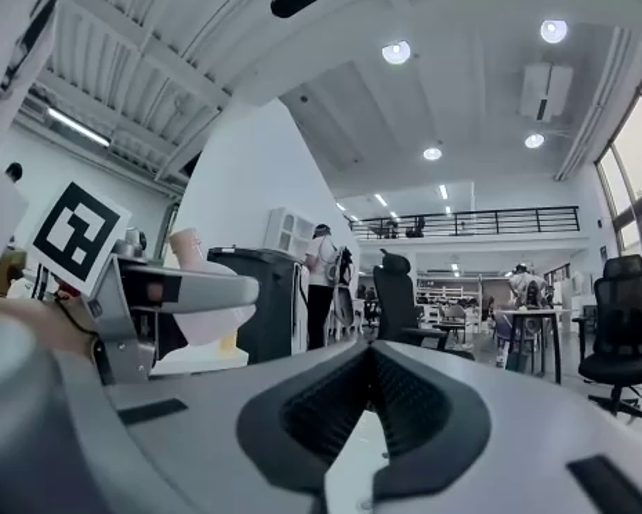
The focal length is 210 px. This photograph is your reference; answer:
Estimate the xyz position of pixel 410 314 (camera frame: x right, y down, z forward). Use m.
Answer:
(0.623, 0.422, 1.379)

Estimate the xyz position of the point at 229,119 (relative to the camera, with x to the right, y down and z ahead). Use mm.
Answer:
(-844, -1157, 1594)

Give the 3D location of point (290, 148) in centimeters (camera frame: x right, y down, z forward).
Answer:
(-53.6, -170.3, 312.1)

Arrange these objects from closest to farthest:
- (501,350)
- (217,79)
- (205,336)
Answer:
(205,336), (217,79), (501,350)

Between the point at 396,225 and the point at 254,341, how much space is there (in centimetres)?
619.2

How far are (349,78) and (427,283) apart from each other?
6.484 m

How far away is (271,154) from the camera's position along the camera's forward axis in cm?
280.7

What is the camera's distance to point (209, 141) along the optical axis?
154.9 centimetres

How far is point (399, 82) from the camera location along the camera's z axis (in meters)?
3.840

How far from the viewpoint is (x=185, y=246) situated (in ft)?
0.638

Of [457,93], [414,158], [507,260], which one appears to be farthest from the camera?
[414,158]

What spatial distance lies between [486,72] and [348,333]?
656.4 cm

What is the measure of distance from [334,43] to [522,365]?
3068 millimetres

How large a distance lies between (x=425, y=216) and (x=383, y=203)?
7.331 feet

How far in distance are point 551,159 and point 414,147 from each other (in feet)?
14.134

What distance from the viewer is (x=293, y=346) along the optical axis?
1518 mm

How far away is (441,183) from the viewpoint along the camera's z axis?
5.546 m

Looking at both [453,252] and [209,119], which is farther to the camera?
[453,252]

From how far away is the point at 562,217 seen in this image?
3.232 metres

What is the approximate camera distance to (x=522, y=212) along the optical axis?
13.140 feet

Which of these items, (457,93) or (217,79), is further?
(457,93)

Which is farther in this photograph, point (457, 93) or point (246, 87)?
point (457, 93)

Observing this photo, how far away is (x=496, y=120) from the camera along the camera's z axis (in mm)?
3601
